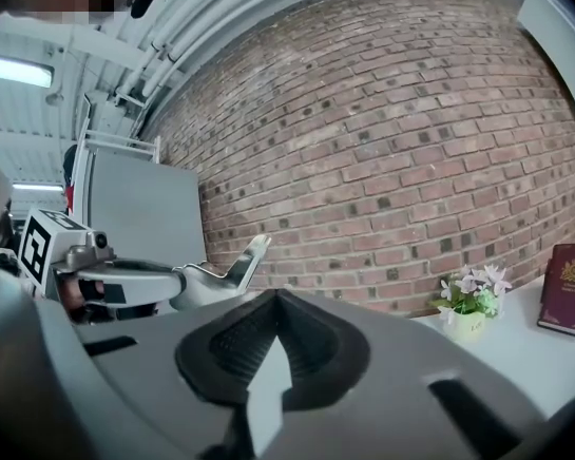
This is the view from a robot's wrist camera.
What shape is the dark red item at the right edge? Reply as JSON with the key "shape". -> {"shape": "rectangular"}
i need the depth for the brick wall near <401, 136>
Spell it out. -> four hundred twelve millimetres
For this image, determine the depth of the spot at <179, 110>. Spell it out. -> nine hundred twenty-six millimetres
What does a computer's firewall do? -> Filters network traffic
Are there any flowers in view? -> Yes, there are some pale flowers on the right.
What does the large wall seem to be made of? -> It seems to be made of bricks.
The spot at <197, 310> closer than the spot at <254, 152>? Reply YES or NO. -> YES
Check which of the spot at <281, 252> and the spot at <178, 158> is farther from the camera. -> the spot at <178, 158>
